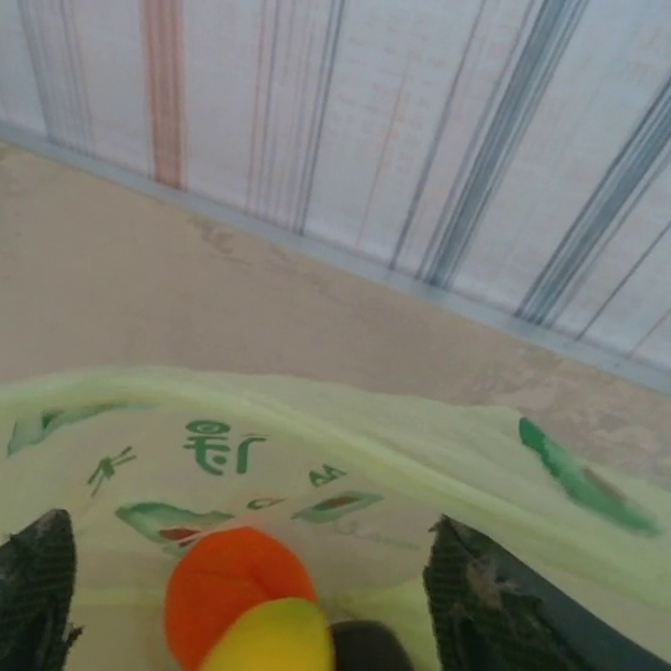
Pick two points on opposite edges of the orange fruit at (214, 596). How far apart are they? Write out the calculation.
Physical size ≈ 6.8 cm
Edges: (165, 626), (289, 552)
Size in pixels = √((289 - 165)² + (626 - 552)²) = 144 px
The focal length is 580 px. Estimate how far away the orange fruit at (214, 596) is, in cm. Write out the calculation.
Depth = focal length · physical size / size in pixels = 580 · 6.8 / 144 = 27.4 cm
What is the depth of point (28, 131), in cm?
59.1
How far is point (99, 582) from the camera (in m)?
0.31
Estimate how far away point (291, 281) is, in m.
0.47
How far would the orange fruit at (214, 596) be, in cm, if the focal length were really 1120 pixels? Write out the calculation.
Depth = focal length · physical size / size in pixels = 1120 · 6.8 / 144 = 52.9 cm
